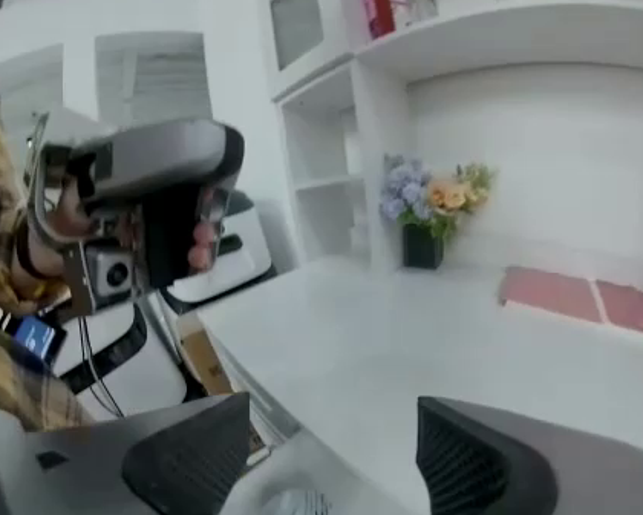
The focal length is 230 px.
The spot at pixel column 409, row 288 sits 49.3 centimeters from the camera.
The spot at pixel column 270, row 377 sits 30.9 centimeters from the camera.
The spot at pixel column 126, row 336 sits 65.7 centimeters from the camera.
